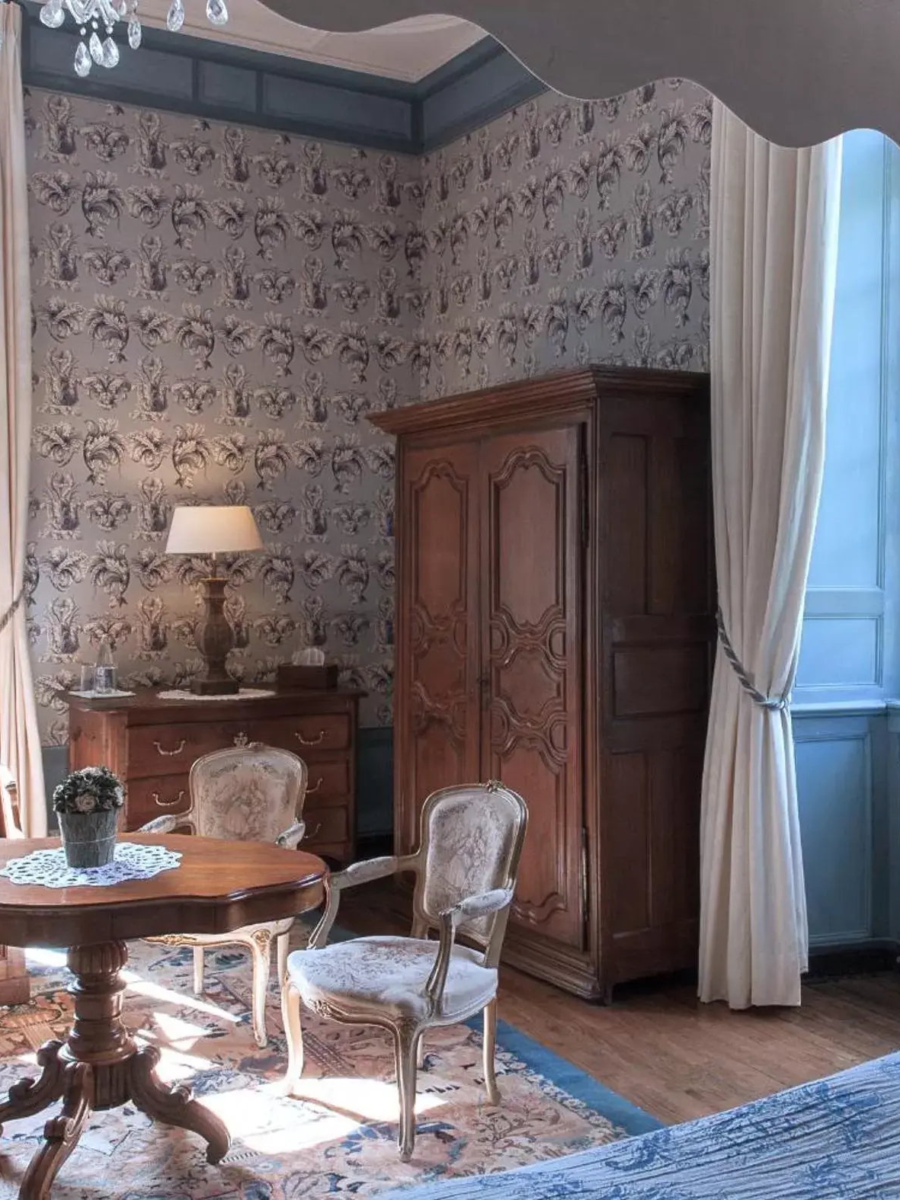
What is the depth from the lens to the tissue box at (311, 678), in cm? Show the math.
Edges: (274, 677), (338, 677)
Actual size across the line of sight ≈ 27.9 cm
Size in the image = 338 - 274 = 64 px
Focal length ≈ 1320 px
Distance from the camera = focal length * actual size / size in the image = 1320 * 27.9 / 64 = 575.4 cm
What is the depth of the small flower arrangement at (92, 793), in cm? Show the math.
Edges: (52, 795), (125, 789)
Actual size across the line of sight ≈ 18.0 cm
Size in the image = sqrt((125 - 52)^2 + (795 - 789)^2) = 73 px
Distance from the camera = focal length * actual size / size in the image = 1320 * 18.0 / 73 = 325.5 cm
